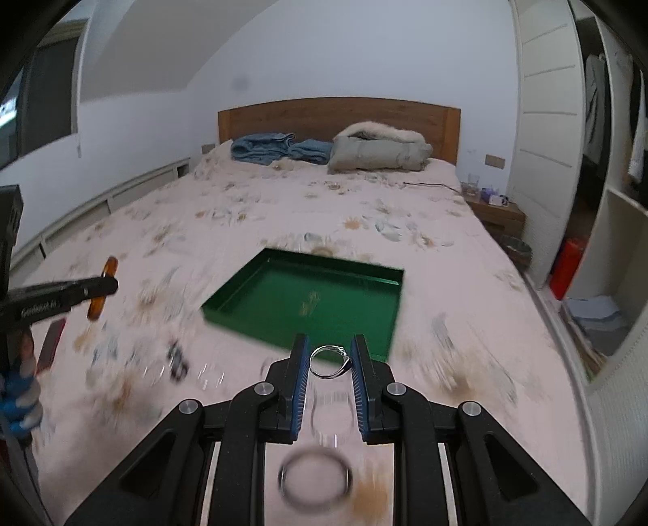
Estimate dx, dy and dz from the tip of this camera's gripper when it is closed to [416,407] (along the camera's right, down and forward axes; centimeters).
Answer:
(2.5, 0.2, -6.6)

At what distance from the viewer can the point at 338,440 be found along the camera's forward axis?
23.4 centimetres

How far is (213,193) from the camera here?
106.3 centimetres

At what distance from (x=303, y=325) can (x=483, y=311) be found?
323mm

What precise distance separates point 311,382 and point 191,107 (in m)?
2.499

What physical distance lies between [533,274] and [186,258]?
1693 mm

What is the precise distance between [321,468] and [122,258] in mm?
772

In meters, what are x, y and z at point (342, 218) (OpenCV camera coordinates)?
(0.039, -0.176, 0.751)

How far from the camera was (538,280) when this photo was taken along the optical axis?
108.6cm

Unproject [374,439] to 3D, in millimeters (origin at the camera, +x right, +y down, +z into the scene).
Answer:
(13, 48, 62)

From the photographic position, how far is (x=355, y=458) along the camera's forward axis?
21.4cm

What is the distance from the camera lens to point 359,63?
1.258 meters

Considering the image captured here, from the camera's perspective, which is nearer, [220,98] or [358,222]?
[358,222]

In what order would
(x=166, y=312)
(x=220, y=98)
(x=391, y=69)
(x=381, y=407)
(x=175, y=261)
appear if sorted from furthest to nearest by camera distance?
1. (x=220, y=98)
2. (x=391, y=69)
3. (x=175, y=261)
4. (x=166, y=312)
5. (x=381, y=407)

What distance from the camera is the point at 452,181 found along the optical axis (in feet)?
3.741

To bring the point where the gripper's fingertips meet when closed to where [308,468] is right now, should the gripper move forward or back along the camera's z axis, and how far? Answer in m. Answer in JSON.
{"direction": "forward", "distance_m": 0.077}

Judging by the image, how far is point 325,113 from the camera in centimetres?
149.5

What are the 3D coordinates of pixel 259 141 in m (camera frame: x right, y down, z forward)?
(-0.452, -0.878, 1.413)

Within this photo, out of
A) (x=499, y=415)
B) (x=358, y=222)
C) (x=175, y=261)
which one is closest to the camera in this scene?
(x=499, y=415)

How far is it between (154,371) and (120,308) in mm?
221

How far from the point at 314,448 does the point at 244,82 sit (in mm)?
2244

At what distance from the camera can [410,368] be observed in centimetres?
30.9

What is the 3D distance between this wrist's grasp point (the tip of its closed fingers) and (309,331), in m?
0.256

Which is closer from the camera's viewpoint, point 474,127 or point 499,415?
point 499,415

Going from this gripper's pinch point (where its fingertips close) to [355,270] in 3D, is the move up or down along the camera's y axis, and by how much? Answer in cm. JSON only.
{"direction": "up", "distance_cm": 4.7}

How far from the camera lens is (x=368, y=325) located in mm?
387
